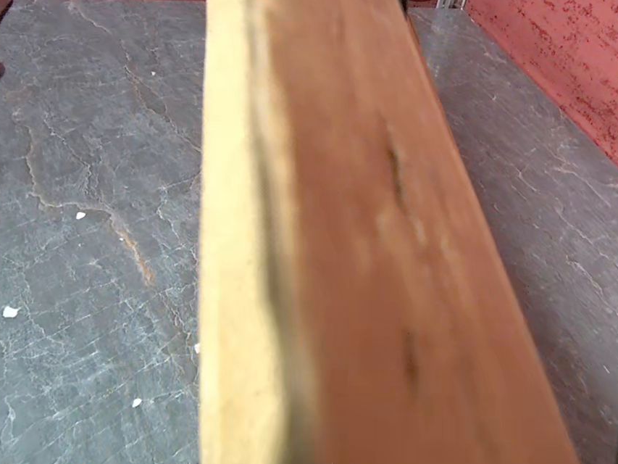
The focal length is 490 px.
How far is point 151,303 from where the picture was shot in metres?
0.381

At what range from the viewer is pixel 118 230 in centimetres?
41.9

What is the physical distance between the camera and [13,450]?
0.322 metres

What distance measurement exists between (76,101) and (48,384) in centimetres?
26.5

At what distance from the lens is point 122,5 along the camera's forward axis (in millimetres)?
632

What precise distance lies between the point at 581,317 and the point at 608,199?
176mm

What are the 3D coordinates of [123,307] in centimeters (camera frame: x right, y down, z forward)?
(-11.6, 4.4, 37.7)

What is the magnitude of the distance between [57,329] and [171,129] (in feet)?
0.656

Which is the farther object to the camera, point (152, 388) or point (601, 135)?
point (601, 135)

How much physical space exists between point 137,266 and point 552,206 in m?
0.384

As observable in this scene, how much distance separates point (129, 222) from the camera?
0.425 meters

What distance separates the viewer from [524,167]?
20.20 inches

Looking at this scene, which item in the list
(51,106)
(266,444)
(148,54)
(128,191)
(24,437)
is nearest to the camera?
(266,444)

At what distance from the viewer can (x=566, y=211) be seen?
474mm

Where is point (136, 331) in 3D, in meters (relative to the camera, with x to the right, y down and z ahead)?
(-0.105, 0.057, 0.368)

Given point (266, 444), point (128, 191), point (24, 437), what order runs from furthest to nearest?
1. point (128, 191)
2. point (24, 437)
3. point (266, 444)

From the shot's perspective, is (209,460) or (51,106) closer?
(209,460)

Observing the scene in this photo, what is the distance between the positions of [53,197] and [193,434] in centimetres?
21.4

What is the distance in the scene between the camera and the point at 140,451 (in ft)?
1.057

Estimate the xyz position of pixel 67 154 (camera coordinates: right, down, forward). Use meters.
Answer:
(-0.191, -0.064, 0.465)

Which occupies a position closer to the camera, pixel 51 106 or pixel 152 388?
pixel 152 388

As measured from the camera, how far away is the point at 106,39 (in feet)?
1.908

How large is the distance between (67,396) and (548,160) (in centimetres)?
48.4
